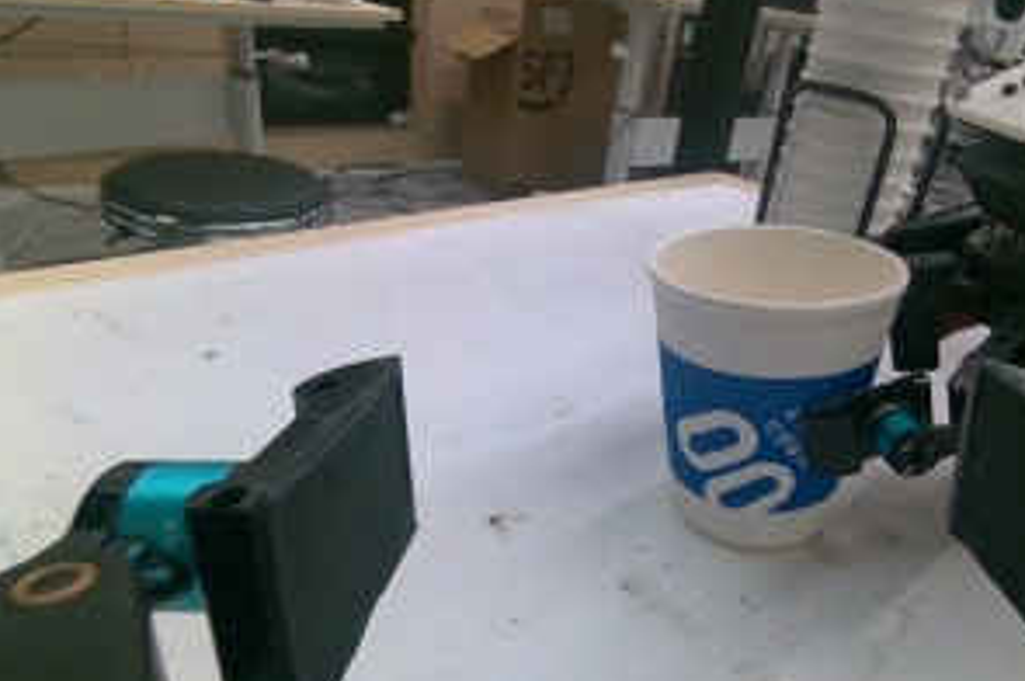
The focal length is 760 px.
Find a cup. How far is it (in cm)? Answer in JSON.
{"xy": [821, 283], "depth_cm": 26.9}
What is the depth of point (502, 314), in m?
0.394
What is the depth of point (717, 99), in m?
1.476
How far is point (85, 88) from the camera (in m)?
1.556
